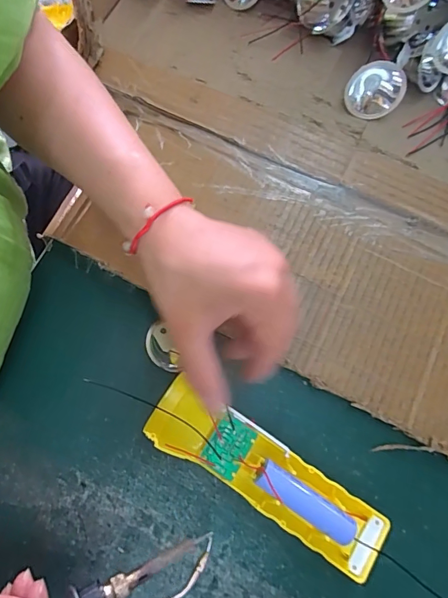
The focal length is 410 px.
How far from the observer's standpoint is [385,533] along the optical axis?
29.6 centimetres

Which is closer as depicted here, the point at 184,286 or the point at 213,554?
the point at 184,286

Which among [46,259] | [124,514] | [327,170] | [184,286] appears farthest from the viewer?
[327,170]

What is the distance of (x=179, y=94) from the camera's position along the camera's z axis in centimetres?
35.5

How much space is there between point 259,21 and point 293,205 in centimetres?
18.4

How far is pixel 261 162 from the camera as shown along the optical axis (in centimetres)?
35.4

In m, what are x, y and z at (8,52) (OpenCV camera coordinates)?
(-0.101, -0.115, 0.172)

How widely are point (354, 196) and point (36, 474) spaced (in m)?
0.33

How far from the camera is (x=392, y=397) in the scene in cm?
32.5

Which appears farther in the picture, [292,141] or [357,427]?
[292,141]

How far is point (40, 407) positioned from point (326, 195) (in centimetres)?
28.1

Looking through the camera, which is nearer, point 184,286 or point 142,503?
point 184,286

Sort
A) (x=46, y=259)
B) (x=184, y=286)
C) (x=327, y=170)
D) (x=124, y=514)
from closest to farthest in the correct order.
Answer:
(x=184, y=286) → (x=124, y=514) → (x=46, y=259) → (x=327, y=170)

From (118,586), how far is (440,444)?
0.23 meters

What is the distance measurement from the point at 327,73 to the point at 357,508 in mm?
351

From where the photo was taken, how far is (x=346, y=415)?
12.86 inches

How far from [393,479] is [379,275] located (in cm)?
14.8

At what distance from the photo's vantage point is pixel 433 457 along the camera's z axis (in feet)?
1.07

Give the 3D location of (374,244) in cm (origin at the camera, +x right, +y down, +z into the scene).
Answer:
(11.5, -4.7, 35.6)

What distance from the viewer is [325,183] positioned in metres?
0.36

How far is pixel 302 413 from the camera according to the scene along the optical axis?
32.2 cm

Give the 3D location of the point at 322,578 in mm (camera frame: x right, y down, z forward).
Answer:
(59, 182, 297)

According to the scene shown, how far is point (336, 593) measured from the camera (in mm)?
296
